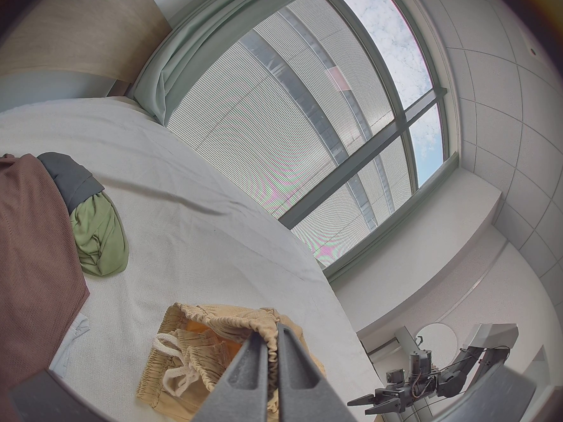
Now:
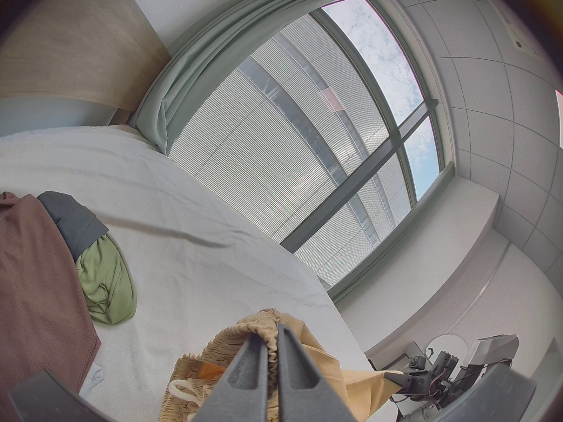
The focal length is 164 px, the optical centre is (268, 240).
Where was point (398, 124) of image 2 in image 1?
[404, 108]
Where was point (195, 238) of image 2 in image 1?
[191, 203]
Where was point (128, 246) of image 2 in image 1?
[123, 206]
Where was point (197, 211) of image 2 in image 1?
[194, 180]
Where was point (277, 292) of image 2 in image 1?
[271, 263]
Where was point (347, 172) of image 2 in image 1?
[349, 152]
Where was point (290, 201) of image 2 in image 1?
[288, 179]
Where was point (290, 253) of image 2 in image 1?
[287, 230]
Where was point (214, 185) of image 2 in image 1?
[213, 157]
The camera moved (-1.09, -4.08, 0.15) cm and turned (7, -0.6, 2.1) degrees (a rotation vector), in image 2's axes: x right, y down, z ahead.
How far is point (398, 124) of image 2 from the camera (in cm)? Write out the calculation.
Match in image 1: (404, 108)
Lens distortion: too large to triangulate
Depth by eye ≈ 120.0 cm
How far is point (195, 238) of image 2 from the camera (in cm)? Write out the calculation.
Match in image 1: (191, 203)
Lens distortion: too large to triangulate
Depth by eye ≈ 50.9 cm
